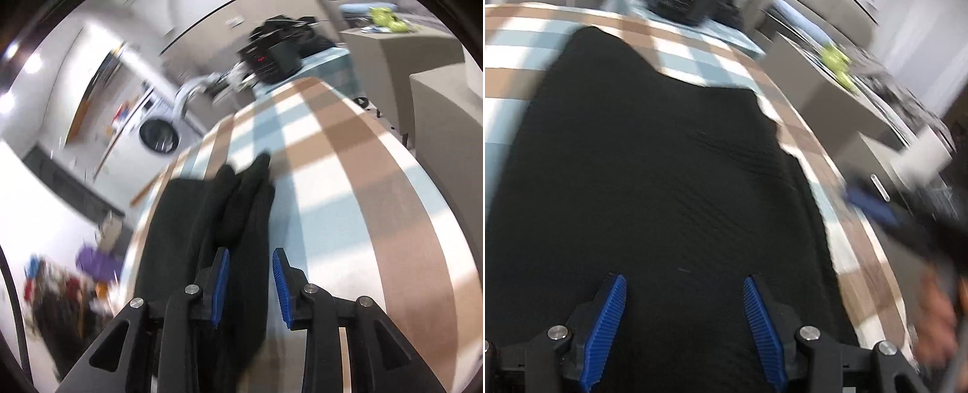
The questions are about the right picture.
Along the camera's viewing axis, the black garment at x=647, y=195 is 185 millimetres out.
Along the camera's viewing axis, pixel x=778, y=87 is 989 millimetres out.
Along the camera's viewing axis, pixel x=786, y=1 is 2641 millimetres out.
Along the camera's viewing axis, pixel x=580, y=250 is 138 millimetres out.
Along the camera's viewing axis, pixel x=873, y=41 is 3575 millimetres out.
